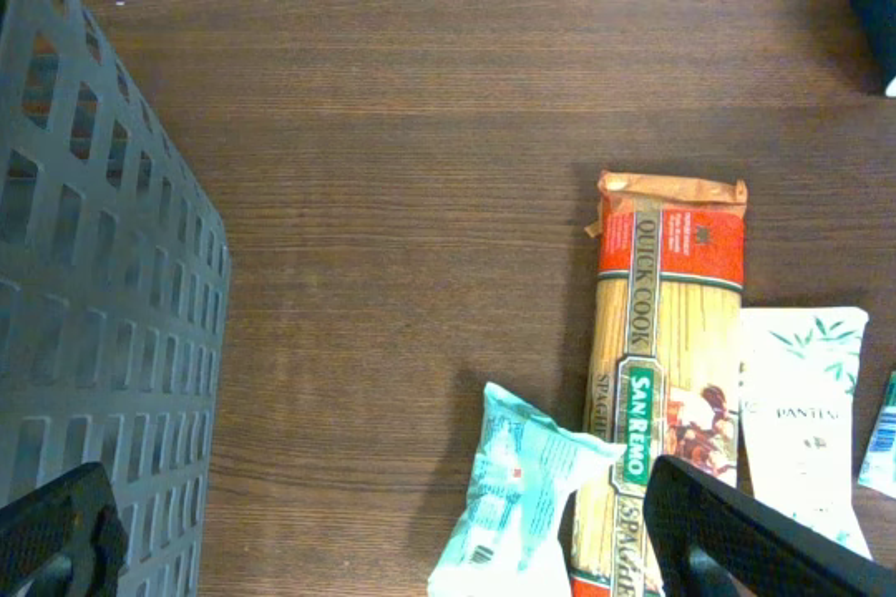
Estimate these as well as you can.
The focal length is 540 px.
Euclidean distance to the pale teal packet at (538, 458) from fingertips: 238 millimetres
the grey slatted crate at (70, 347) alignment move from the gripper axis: 104 millimetres to the left, then 21 millimetres down
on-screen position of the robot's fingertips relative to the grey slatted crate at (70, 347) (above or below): below
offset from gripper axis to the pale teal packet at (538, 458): 89 millimetres to the right, then 145 millimetres down
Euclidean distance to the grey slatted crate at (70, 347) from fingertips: 134 millimetres
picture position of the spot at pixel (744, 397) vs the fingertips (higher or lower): higher
